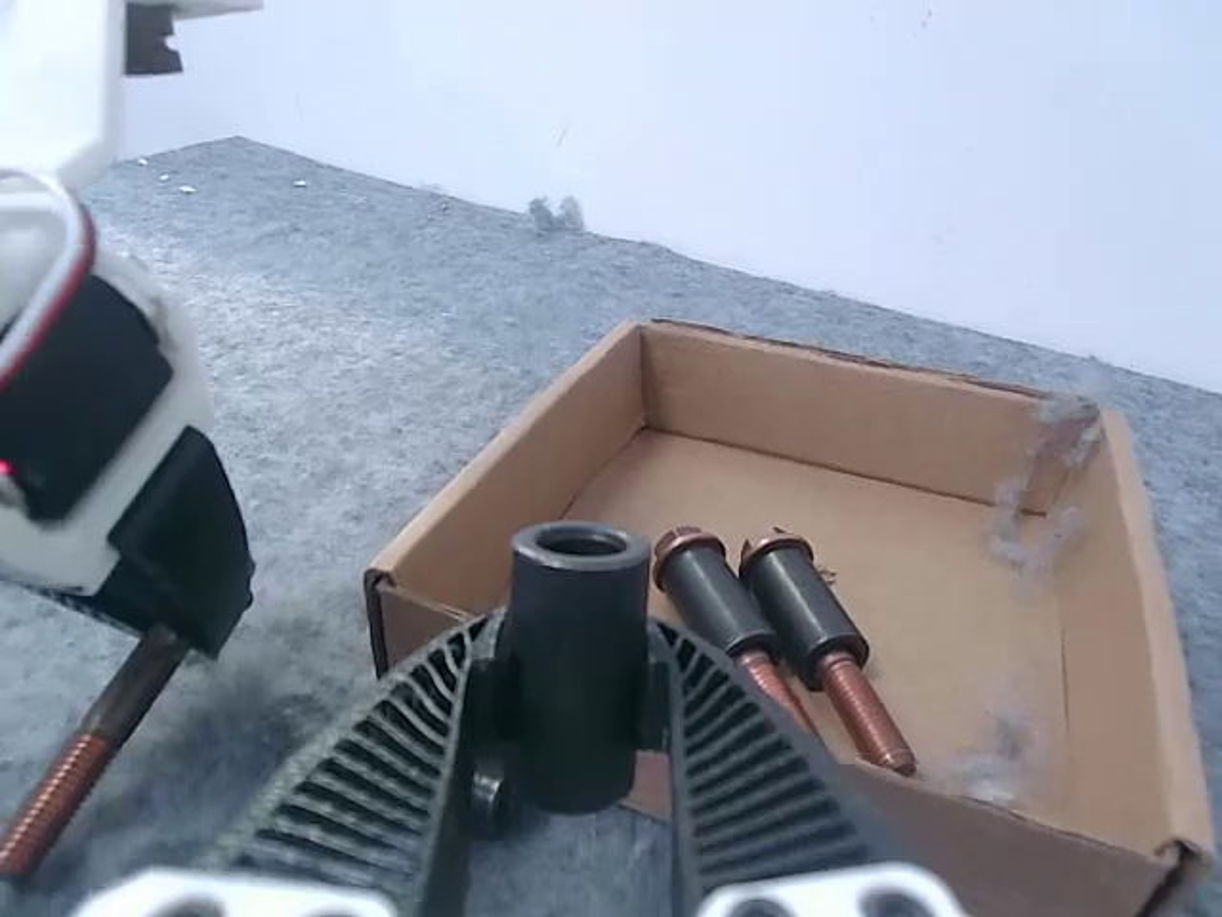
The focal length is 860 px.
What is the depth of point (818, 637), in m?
0.21
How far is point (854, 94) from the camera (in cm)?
42.6
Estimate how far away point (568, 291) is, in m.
0.46
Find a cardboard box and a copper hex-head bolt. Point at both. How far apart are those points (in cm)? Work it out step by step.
Cardboard box: at (732, 434), depth ≈ 31.9 cm
Copper hex-head bolt: at (825, 648), depth ≈ 21.3 cm
Gap in the image plane ≈ 5.7 cm
Depth gap = 31.9 − 21.3 = 10.6 cm
Total distance = √(gap in the image plane² + depth gap²) = √(5.7² + 10.6²) = 12.0 cm
